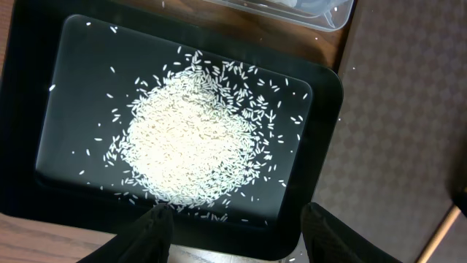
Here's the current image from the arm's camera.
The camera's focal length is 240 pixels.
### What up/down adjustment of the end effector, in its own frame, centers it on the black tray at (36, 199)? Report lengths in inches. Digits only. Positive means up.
-3.0

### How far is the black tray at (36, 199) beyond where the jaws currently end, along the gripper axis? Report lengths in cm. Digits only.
9.2

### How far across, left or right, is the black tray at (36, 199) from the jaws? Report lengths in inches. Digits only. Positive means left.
7.0

